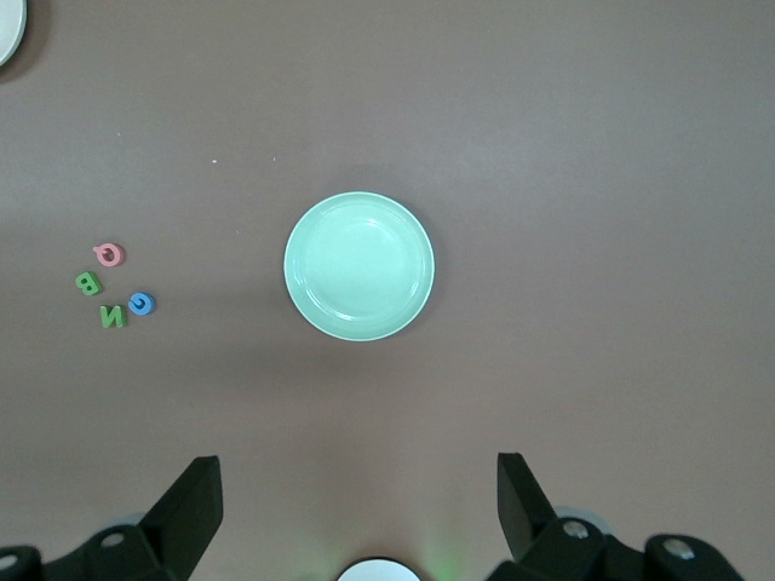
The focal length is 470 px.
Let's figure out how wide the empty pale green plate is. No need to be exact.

approximately 200 millimetres

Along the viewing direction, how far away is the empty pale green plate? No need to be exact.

approximately 640 millimetres

